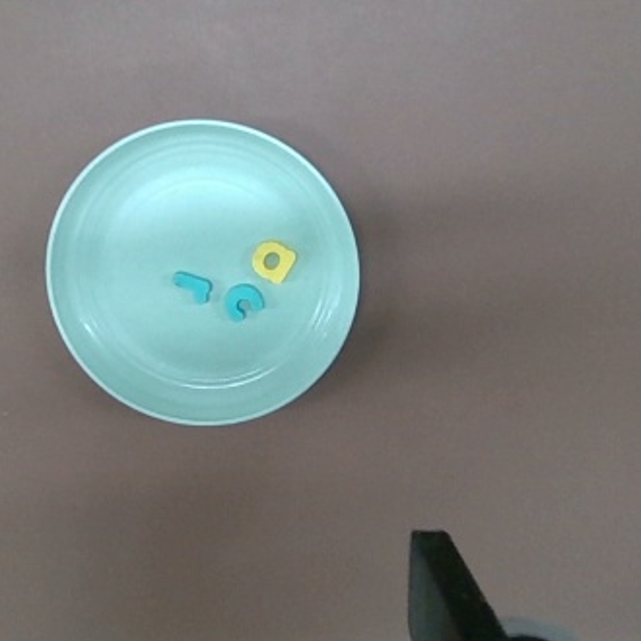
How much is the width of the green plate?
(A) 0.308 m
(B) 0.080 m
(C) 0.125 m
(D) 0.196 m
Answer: D
